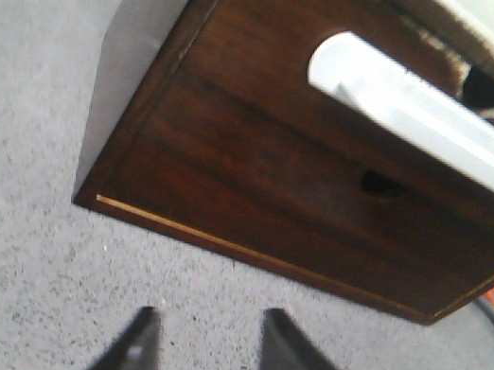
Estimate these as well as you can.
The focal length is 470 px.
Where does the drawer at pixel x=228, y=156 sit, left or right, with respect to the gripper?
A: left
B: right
B: right
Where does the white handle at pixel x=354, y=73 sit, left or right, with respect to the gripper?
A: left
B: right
B: right
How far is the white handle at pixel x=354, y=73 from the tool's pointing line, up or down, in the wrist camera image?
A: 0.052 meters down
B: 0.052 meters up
B: 0.052 meters up
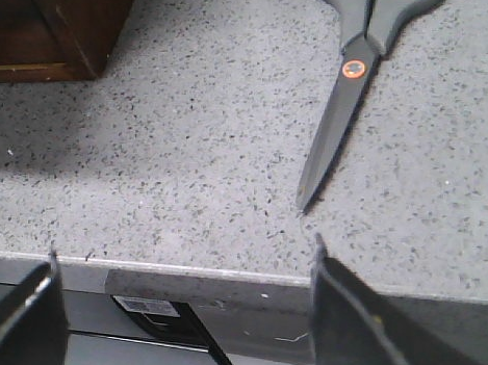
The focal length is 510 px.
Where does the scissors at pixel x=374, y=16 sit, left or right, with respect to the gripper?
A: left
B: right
B: right
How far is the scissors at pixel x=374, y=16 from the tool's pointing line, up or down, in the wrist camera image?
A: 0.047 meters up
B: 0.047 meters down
A: 0.047 meters up
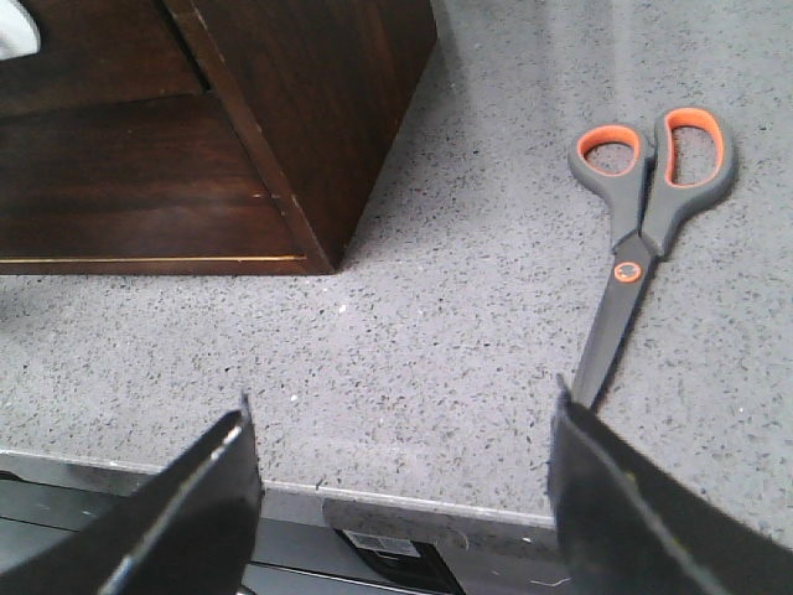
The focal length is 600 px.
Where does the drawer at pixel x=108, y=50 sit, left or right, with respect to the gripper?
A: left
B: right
A: left
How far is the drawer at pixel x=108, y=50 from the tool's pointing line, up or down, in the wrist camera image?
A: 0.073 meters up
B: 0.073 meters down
A: 0.073 meters up
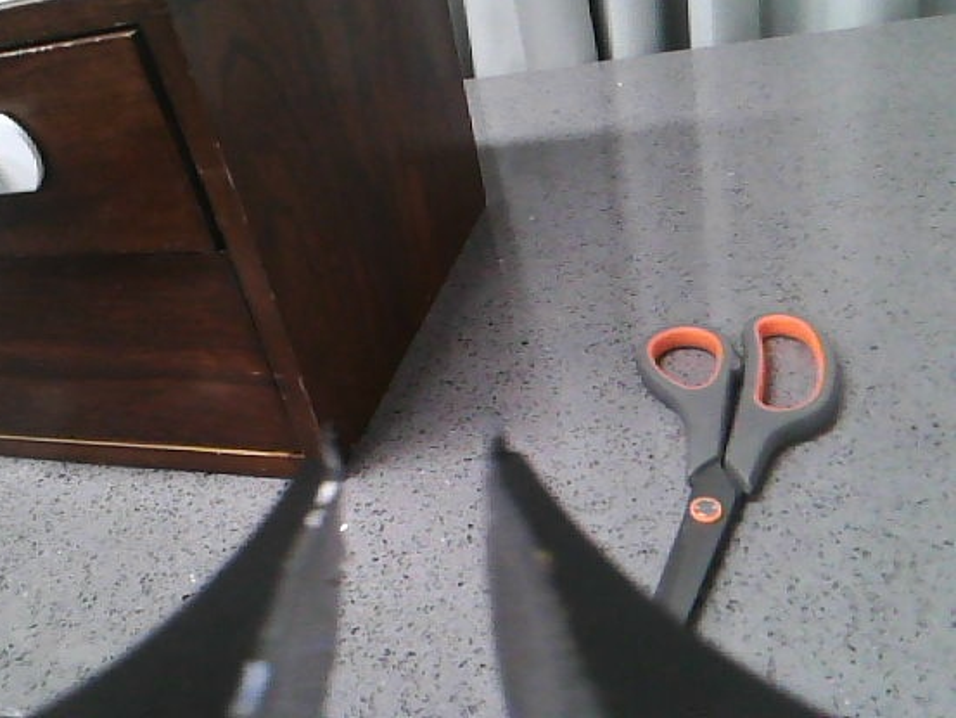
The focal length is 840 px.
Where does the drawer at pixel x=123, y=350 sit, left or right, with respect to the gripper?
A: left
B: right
A: left
